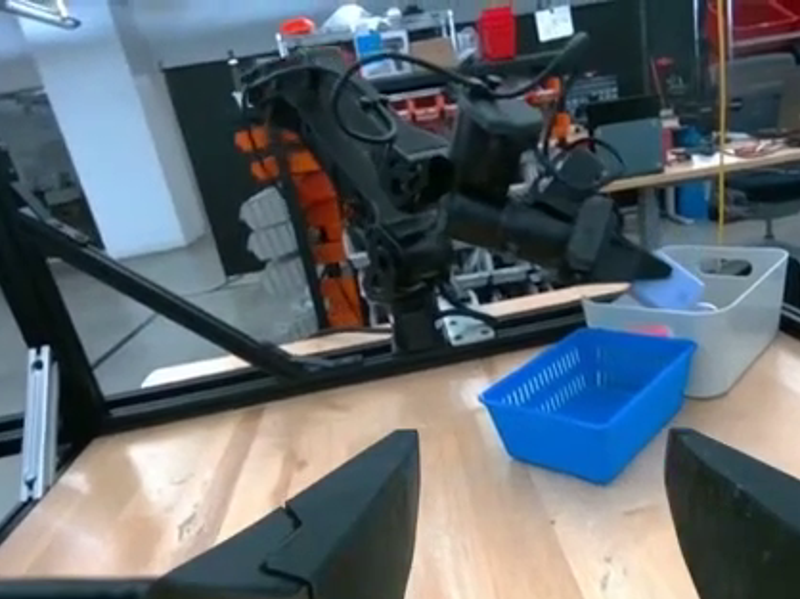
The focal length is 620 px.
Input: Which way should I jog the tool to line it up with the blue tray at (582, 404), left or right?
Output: right
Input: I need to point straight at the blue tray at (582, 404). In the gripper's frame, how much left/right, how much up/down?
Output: right by 3.0 inches; down by 7.2 inches
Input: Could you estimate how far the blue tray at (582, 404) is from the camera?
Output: roughly 21.4 inches
